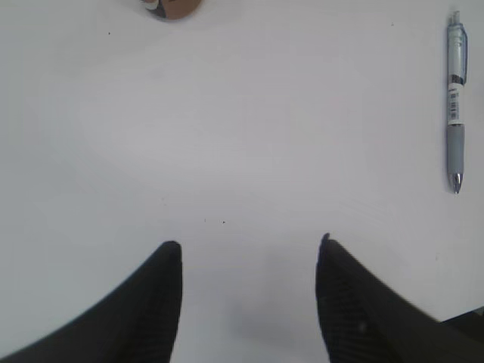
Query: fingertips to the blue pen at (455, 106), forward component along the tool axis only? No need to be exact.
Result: around 20 cm
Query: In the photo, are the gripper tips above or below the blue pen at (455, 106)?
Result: below
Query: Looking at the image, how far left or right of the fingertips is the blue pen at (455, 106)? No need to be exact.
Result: 17 cm right
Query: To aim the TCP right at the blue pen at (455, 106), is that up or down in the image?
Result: up
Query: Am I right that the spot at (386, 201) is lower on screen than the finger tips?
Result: no
